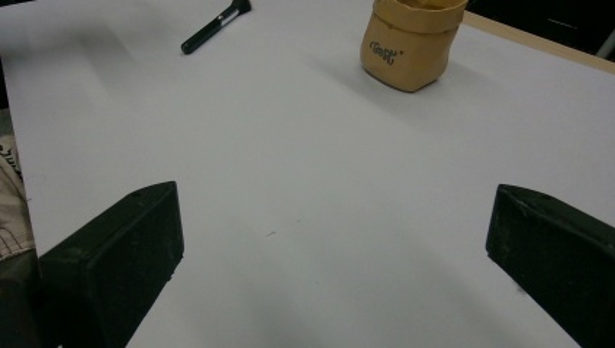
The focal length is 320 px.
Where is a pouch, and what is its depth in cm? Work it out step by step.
Position in the image: (411, 41)
Edges: (368, 25), (448, 50)
Size in pixels = sqrt((448 - 368)^2 + (50 - 25)^2) = 84 px
Actual size ≈ 7.6 cm
Depth = focal length * actual size / size in pixels = 320 * 7.6 / 84 = 29.0 cm
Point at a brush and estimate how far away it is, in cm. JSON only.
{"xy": [215, 25], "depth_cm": 38.7}
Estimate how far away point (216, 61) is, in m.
0.341
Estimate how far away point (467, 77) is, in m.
0.321
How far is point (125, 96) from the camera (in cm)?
29.5
